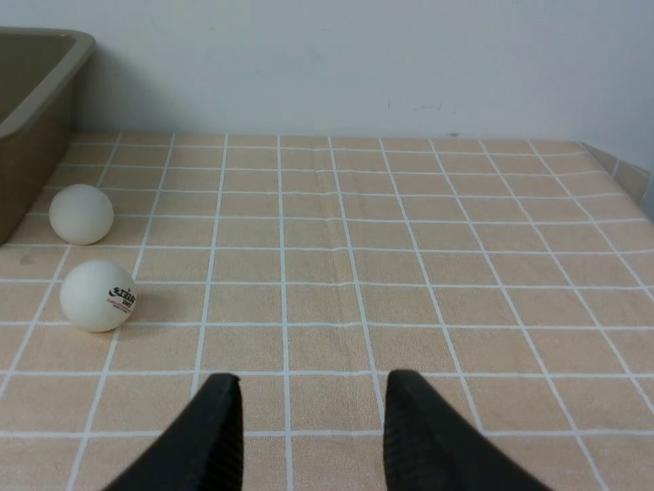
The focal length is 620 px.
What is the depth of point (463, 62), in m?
0.557
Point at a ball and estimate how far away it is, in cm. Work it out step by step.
Pixel: (80, 209)
Endpoints: (81, 184), (81, 245)
Size in the image = 245 - 184 = 61 px
Physical size ≈ 4.0 cm
Depth = focal length · physical size / size in the image = 620 · 4.0 / 61 = 40.7 cm
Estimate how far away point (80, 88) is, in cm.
55.4
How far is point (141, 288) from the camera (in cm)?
38.6
